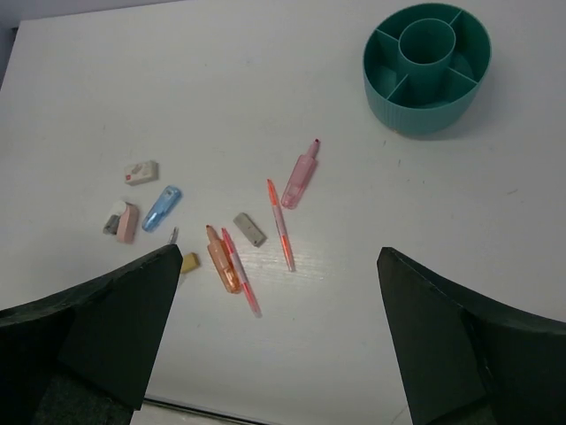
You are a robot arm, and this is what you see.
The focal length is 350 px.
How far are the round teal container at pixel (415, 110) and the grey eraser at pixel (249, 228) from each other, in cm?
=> approx 27.7 centimetres
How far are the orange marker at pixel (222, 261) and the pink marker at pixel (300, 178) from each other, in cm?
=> approx 16.9 centimetres
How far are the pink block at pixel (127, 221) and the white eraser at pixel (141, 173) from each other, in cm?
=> approx 8.5 centimetres
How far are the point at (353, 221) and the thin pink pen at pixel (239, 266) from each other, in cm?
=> approx 18.0 centimetres
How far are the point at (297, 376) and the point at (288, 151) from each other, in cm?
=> approx 32.4 centimetres
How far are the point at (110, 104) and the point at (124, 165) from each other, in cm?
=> approx 13.4 centimetres
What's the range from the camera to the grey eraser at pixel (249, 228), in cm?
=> 51.8 centimetres from the camera.
